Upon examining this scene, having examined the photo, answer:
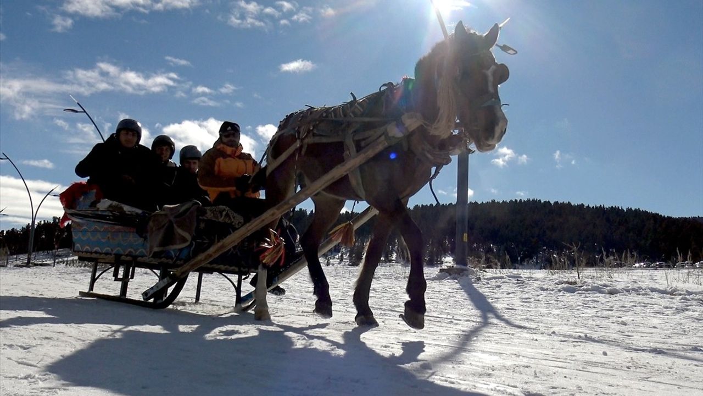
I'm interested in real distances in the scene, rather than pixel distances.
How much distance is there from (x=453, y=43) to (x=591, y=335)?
7.39ft

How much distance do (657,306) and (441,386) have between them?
4.34 m

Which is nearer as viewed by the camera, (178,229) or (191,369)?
(191,369)

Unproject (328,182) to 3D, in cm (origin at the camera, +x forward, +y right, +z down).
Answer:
(390, -16, -11)

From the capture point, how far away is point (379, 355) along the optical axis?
9.18ft

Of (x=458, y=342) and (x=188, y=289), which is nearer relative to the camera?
(x=458, y=342)

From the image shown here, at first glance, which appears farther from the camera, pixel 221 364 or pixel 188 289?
pixel 188 289

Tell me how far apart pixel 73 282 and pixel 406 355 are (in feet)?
27.8

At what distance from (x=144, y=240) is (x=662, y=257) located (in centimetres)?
1521

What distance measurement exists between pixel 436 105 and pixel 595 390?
2027 mm

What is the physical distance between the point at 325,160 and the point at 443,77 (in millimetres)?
1341

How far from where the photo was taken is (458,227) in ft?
32.8

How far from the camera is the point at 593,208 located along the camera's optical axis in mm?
18234

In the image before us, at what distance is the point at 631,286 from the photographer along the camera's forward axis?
22.2 ft

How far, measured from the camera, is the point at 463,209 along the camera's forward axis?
10070mm

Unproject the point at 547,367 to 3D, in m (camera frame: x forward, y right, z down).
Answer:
(2.62, 0.93, 0.80)

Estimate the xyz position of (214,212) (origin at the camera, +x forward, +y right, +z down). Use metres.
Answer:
(4.79, -1.19, 0.13)

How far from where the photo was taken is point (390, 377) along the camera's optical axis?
228 centimetres

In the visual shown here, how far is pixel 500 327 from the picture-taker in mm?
4301

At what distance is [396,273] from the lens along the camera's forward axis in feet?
34.6

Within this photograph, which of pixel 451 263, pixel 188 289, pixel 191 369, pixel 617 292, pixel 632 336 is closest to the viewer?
pixel 191 369

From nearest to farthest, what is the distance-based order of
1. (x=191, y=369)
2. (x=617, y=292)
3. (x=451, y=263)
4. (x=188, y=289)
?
(x=191, y=369), (x=617, y=292), (x=188, y=289), (x=451, y=263)

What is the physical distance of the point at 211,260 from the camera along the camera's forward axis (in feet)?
16.2
